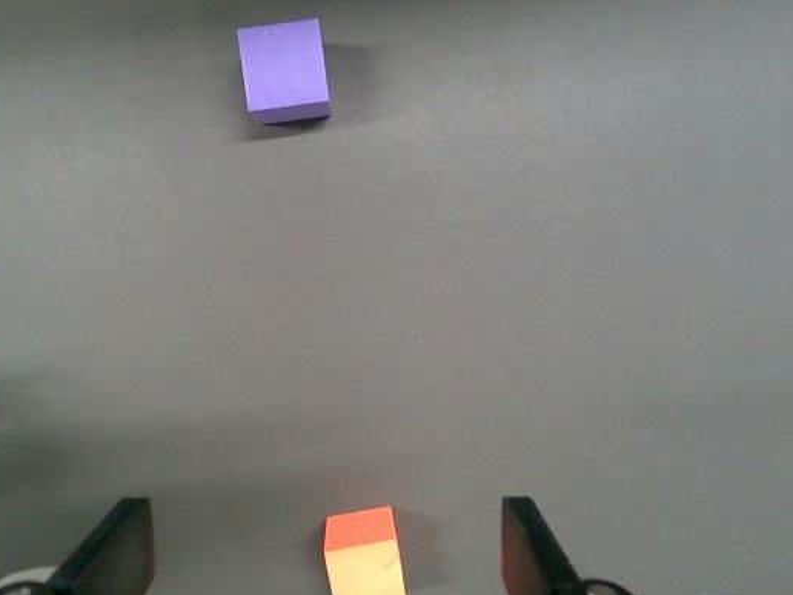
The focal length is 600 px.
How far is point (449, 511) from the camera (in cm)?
55.3
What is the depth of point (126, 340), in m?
0.529
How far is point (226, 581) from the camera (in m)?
0.562
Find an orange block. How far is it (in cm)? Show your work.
Position in the image: (364, 561)
Opposite edges: (327, 569), (399, 557)
Size in the image = √((399 - 327)² + (569 - 557)²) = 73 px
Physical size ≈ 6.2 cm
Depth = focal length · physical size / size in the image = 600 · 6.2 / 73 = 51.0 cm
